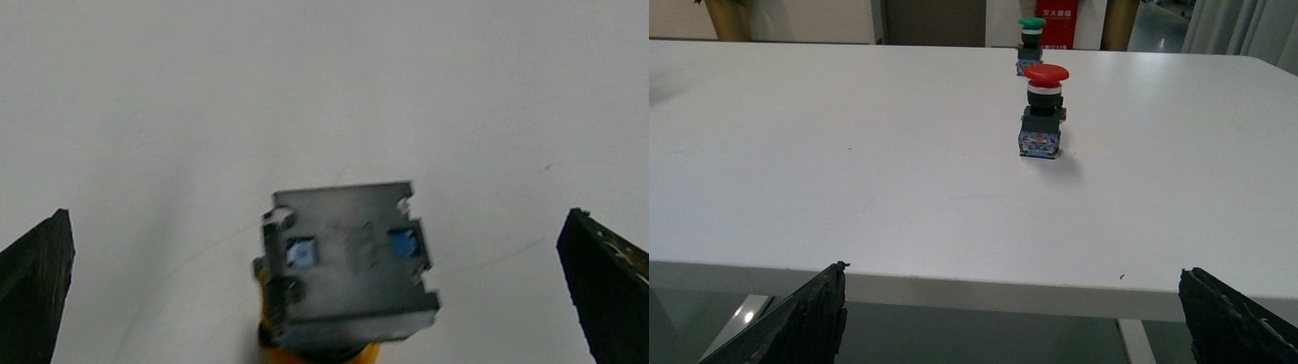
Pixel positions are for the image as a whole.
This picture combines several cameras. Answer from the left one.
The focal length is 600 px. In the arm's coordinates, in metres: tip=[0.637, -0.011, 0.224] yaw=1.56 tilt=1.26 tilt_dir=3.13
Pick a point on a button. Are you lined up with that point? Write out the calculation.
Button: at (349, 278)
Going straight down, the gripper lands at: (310, 272)
Error right in the picture ≈ 0.007 m
Error up in the picture ≈ -0.001 m
Picture right, in the arm's axes = (cos(yaw), sin(yaw)) = (cos(1.56), sin(1.56)) = (0.011, 1.000)
Picture up, in the arm's axes = (-sin(yaw), cos(yaw)) = (-1.000, 0.011)
Move = error right × picture right + error up × picture up = 0.007 × (0.011, 1.000) + (-0.001) × (-1.000, 0.011) = (0.001, 0.007) m
Goal = tip + move = (0.637, -0.011) + (0.001, 0.007) = (0.638, -0.004) m
Length of the move = √(0.001² + 0.007²) = 0.007 m
Lined up (within 0.02 m)? 0.007 < 0.02, so yes
